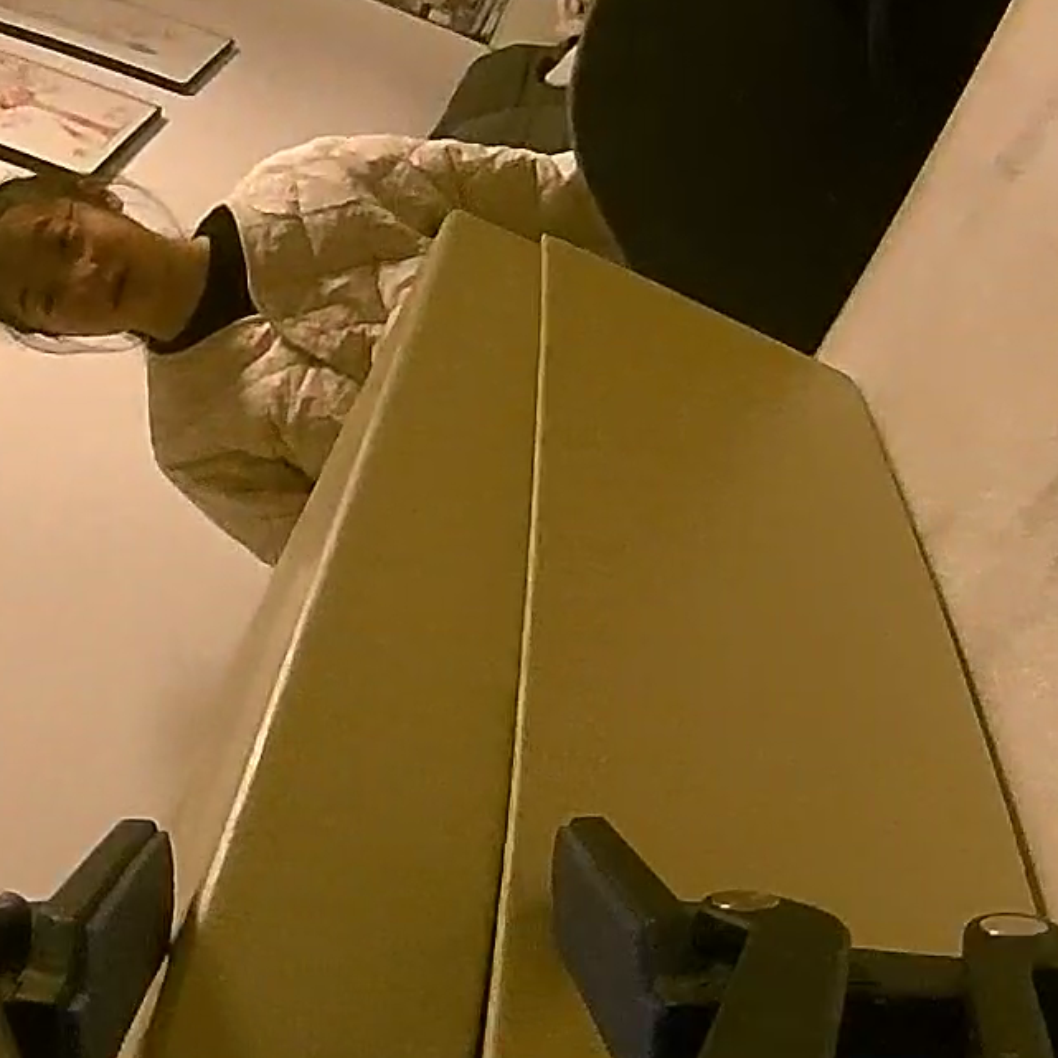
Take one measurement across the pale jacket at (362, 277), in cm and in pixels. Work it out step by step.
Physical span ≈ 52.7 cm
Opposite edges: (157, 458), (507, 149)
Span in pixels = √((507 − 157)² + (458 − 149)²) = 467 px
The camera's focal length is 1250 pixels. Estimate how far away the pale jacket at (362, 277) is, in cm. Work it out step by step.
Depth = focal length × physical span / span in pixels = 1250 × 52.7 / 467 = 141.1 cm
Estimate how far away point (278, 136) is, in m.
2.827
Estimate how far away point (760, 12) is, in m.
0.690
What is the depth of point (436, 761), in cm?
15.7
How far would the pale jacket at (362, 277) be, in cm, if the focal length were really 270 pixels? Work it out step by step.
Depth = focal length × physical span / span in pixels = 270 × 52.7 / 467 = 30.5 cm
